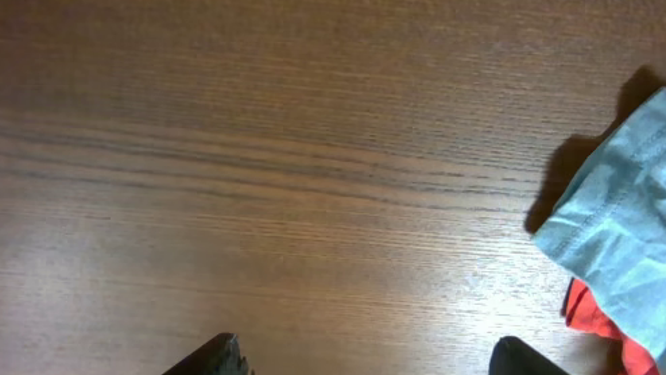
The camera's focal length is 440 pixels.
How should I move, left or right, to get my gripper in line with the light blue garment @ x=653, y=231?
right
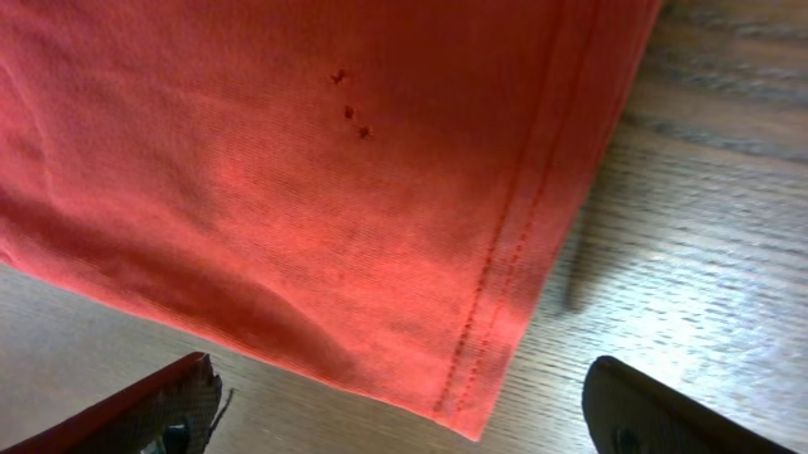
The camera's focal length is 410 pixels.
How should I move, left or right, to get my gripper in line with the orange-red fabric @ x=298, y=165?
left
